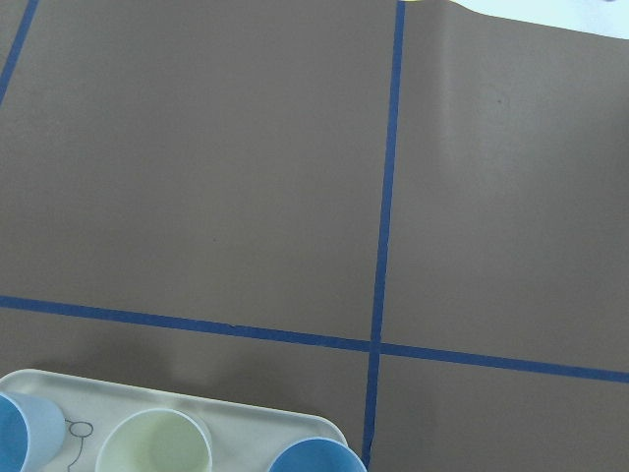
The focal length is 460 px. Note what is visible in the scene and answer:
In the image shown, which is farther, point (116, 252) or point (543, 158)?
point (543, 158)

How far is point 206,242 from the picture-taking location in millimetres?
436

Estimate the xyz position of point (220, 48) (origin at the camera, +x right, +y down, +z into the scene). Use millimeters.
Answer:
(-102, -206, 494)

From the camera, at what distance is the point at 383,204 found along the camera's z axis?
1.522ft

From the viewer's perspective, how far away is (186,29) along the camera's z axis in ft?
1.631

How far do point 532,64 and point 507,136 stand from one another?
0.338 ft

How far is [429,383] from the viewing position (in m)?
0.421

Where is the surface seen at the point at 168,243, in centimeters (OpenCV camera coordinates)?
(-13.8, 0.4, 43.2)

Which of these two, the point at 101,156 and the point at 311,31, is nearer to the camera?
the point at 101,156

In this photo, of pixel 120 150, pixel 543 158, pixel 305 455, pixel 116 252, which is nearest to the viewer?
pixel 305 455

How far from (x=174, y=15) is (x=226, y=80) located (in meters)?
0.099

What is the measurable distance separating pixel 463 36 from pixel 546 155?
168mm

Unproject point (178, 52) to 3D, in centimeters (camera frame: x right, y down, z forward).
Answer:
(-14.6, -19.9, 48.8)

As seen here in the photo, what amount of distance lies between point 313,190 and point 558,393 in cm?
30.4

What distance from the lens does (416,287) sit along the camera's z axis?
0.444 meters

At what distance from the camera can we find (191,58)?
0.488 m

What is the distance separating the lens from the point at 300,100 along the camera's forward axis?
1.597 ft

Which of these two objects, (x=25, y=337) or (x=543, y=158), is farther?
(x=543, y=158)

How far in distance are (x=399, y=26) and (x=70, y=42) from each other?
0.359 metres

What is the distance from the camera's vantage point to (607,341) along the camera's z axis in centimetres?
44.8

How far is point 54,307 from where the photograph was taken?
0.407 meters

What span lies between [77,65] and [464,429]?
1.715ft

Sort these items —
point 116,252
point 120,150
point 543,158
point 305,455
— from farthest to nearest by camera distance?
point 543,158 > point 120,150 > point 116,252 > point 305,455
